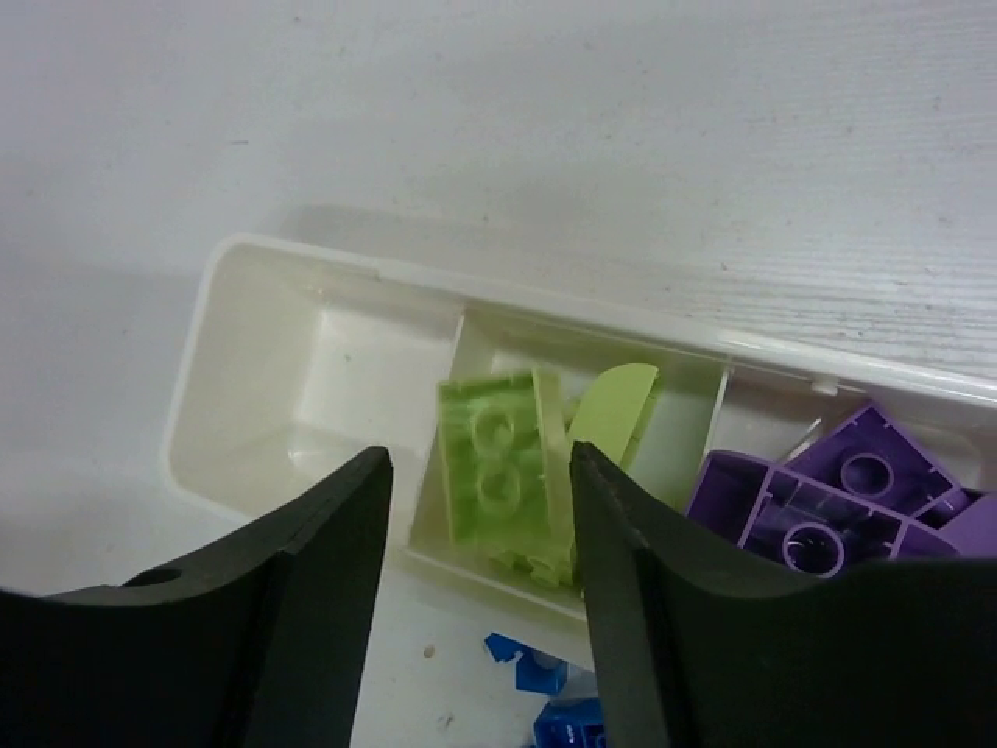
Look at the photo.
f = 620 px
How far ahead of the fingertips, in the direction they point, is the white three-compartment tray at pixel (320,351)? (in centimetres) 10.3
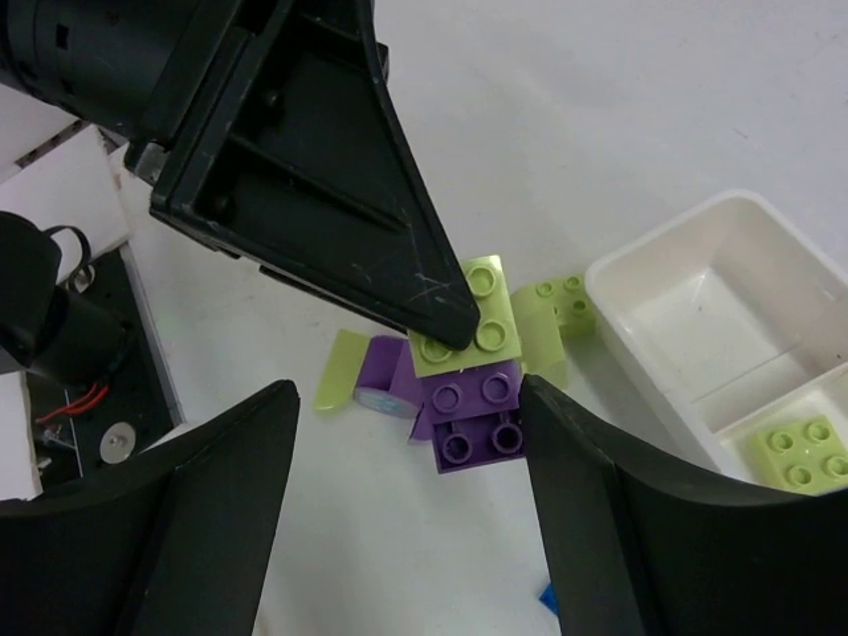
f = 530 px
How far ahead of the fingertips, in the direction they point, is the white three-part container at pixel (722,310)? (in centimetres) 11.3
